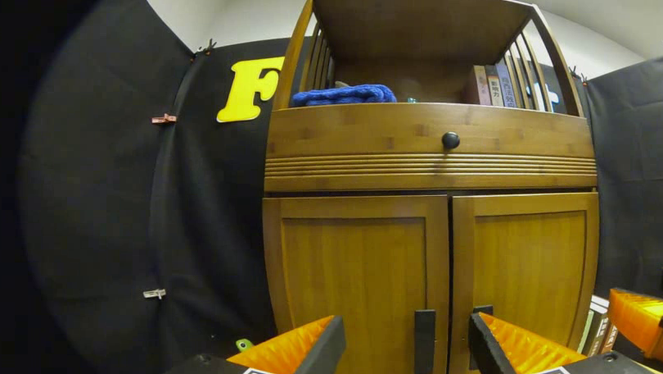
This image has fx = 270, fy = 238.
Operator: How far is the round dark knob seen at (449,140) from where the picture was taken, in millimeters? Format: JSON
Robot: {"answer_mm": 335}
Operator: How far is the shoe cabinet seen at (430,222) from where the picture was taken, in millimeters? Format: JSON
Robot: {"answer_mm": 347}
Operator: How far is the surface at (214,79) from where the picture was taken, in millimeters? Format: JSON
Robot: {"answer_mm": 946}
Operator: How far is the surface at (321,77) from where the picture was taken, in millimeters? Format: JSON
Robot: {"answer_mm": 689}
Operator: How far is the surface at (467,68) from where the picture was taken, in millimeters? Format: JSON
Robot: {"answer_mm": 736}
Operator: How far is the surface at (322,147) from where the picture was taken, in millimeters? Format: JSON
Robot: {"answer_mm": 391}
